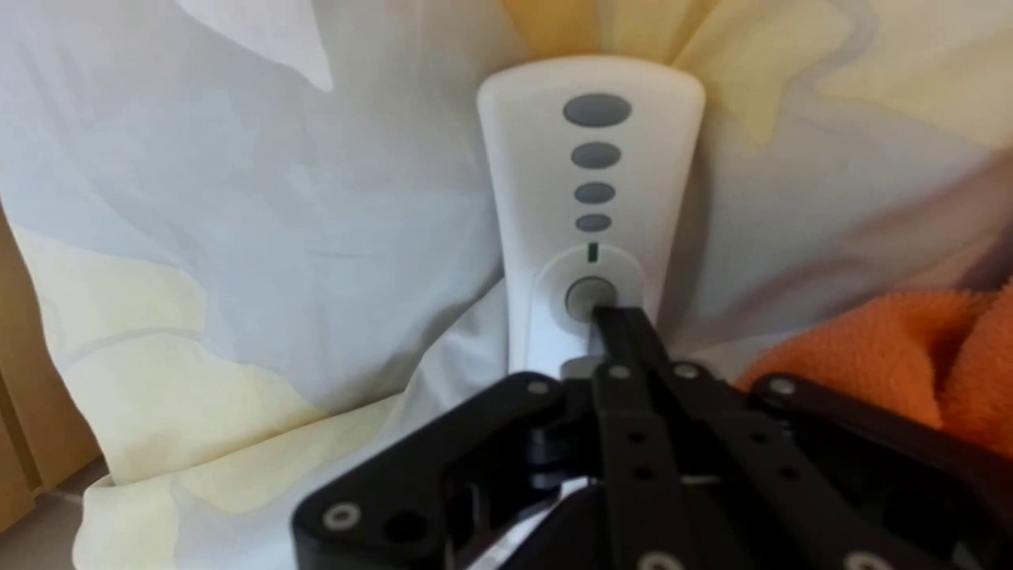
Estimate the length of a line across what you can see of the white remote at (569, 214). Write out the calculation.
Physical span ≈ 4.8 cm
Opposite edges: (499, 223), (681, 202)
Apparent span = √((681 - 499)² + (223 - 202)²) = 183 px
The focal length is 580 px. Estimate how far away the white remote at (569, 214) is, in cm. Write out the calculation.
Depth = focal length × physical span / apparent span = 580 × 4.8 / 183 = 15.2 cm
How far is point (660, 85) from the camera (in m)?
0.135
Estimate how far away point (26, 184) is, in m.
0.204
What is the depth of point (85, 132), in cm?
18.4
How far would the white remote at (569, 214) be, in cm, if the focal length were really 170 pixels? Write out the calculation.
Depth = focal length × physical span / apparent span = 170 × 4.8 / 183 = 4.5 cm
